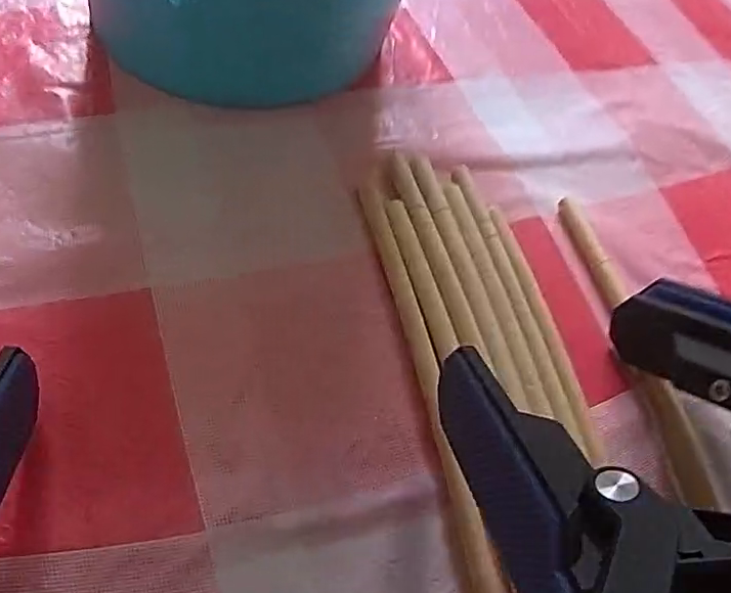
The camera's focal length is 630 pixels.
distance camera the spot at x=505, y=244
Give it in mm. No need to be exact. 169mm
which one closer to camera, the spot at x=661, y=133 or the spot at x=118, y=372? the spot at x=118, y=372
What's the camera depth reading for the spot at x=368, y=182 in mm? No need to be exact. 170mm
